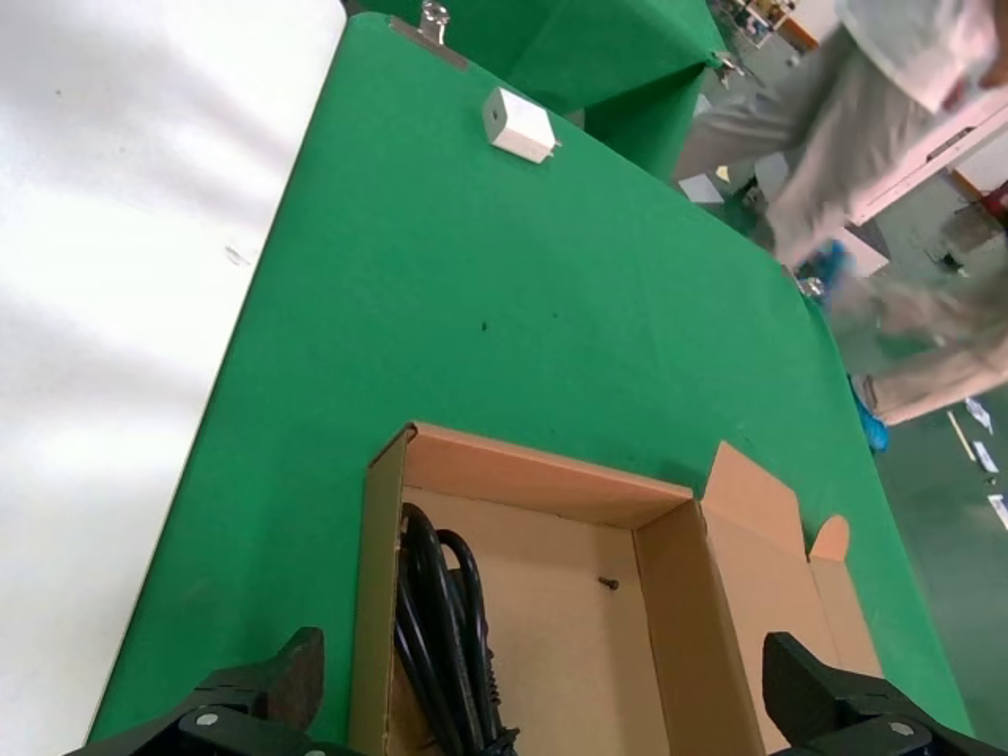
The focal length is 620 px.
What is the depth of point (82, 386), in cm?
24.8
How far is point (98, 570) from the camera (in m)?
0.22
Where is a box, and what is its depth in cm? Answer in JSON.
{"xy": [641, 668], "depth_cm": 32.8}
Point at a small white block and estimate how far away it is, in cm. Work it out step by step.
Pixel: (515, 122)
Opposite edges: (484, 109), (556, 145)
Apparent size = √((556 - 484)² + (145 - 109)²) = 80 px
Real size ≈ 6.8 cm
Depth = focal length · real size / apparent size = 620 · 6.8 / 80 = 52.7 cm
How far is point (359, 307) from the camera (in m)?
0.35
